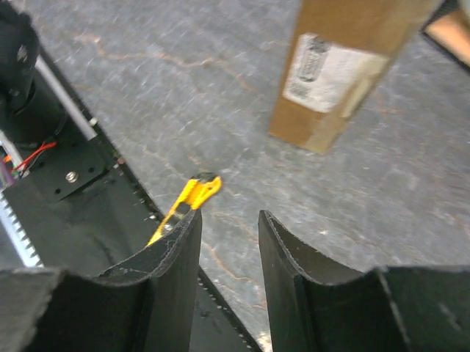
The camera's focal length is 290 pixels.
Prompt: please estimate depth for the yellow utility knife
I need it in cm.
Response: Approximately 31.7 cm.

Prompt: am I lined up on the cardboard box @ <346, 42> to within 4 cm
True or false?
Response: False.

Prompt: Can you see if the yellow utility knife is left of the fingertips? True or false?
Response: True.

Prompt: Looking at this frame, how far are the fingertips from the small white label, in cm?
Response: My estimate: 15.1 cm.

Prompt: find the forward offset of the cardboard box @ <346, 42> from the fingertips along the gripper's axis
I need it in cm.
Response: 11.9 cm from the fingertips.

